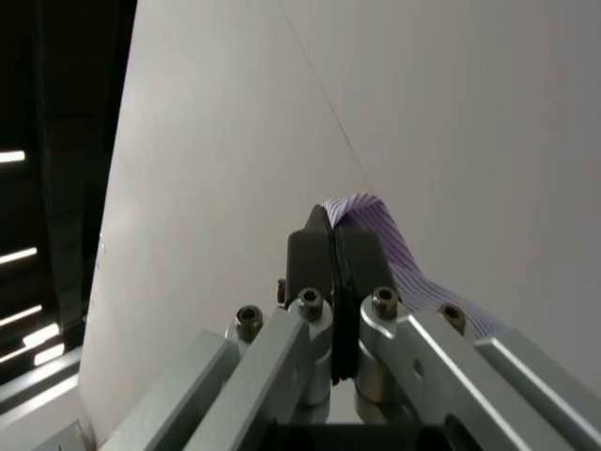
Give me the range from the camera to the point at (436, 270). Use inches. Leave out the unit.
18.5

